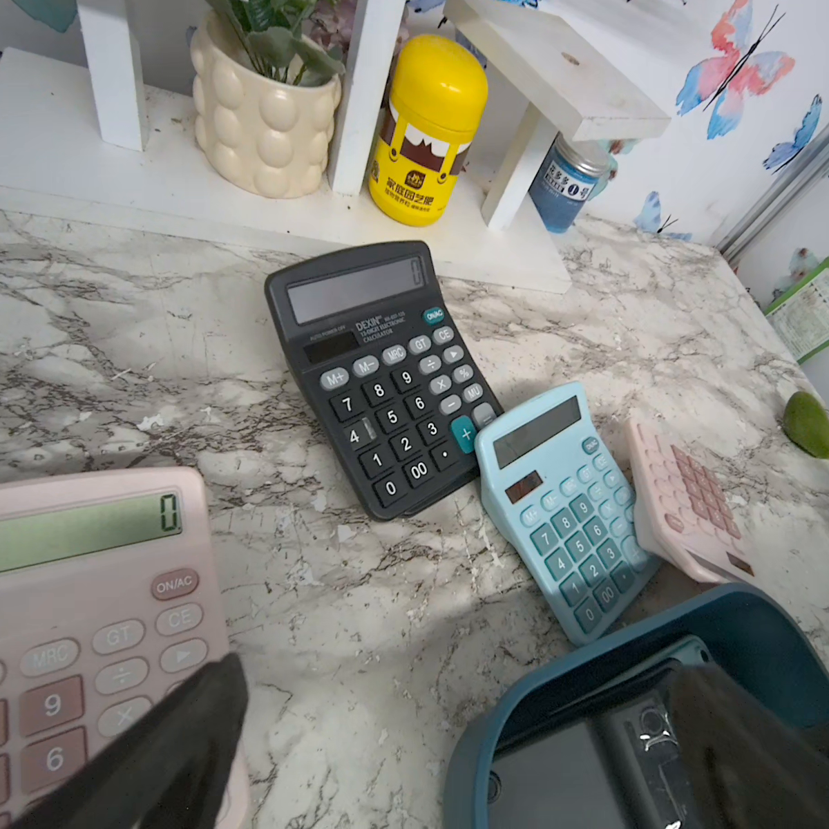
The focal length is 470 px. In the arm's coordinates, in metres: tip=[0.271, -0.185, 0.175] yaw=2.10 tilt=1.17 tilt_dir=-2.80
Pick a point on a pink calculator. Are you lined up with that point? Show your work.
Pink calculator: at (2, 646)
Going straight down, the gripper lands at: (312, 755)
Offset right in the image ≈ -0.125 m
Offset up in the image ≈ 0.028 m
Image right, in the arm's axes = (cos(yaw), sin(yaw)) = (cos(2.10), sin(2.10)) = (-0.505, 0.863)
Image up, in the arm's axes = (-sin(yaw), cos(yaw)) = (-0.863, -0.505)
Move = offset right × image right + offset up × image up = -0.125 × (-0.505, 0.863) + 0.028 × (-0.863, -0.505) = (0.039, -0.122) m
Goal = tip + move = (0.271, -0.185) + (0.039, -0.122) = (0.310, -0.307) m
Distance to move = √(0.039² + (-0.122)²) = 0.128 m
Lined up (within 0.02 m)? 0.128 ≥ 0.02, so no
